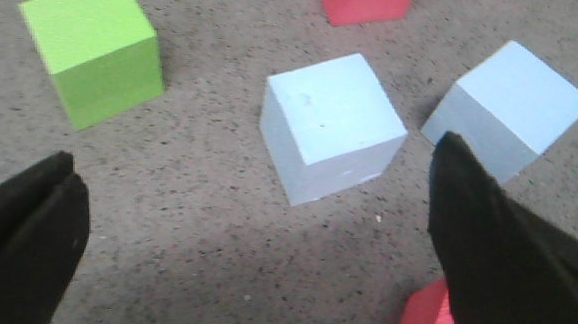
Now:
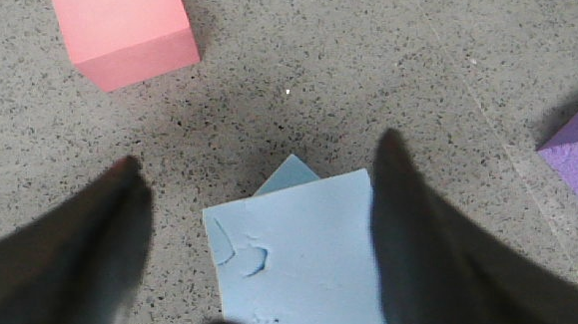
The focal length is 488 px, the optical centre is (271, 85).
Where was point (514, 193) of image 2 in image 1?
out of view
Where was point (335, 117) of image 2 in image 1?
hidden
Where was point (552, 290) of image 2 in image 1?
on the gripper
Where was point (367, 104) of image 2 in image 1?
hidden
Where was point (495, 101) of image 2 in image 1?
out of view
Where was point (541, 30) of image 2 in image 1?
out of view
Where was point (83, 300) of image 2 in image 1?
on the gripper
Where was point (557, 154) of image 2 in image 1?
out of view
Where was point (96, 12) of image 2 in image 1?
out of view
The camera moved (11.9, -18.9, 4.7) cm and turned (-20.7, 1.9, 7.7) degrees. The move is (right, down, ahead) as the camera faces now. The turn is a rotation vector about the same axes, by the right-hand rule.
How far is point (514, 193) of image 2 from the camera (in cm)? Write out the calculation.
In image 1: out of view, so can't triangulate
Depth ~ 29.5 cm
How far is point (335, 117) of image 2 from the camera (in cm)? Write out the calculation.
In image 1: hidden, so can't triangulate
Depth ~ 30.1 cm
